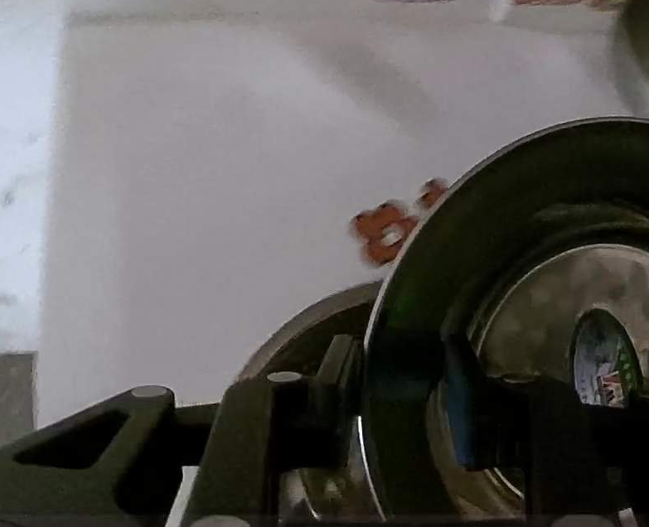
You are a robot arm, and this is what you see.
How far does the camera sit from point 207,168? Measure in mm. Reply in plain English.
I'd say 275 millimeters.
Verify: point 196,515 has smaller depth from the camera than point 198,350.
Yep
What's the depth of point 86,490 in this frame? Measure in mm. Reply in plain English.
Somewhere near 71 millimeters.
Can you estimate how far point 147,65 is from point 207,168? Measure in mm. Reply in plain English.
Approximately 68 millimeters.
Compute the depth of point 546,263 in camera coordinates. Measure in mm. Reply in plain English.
The camera is 172 millimeters from point 546,263.
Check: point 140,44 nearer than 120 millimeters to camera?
Nope
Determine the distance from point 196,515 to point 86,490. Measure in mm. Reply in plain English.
Just about 15 millimeters.
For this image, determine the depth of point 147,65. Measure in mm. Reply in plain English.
Estimated at 290 millimeters.
